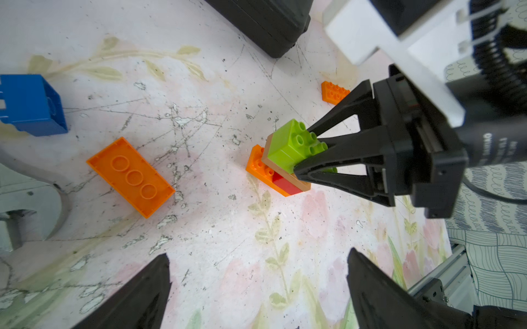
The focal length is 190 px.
Input: Looking at a see-through print of this image from the printed side, is the red brick near (285, 185) to the left or right of the upturned orange brick near (129, 176)?
A) right
B) left
Output: A
Input: If the red brick near (285, 185) were slid straight toward the upturned orange brick near (129, 176), would it move left or right across the image?
A) left
B) right
Output: A
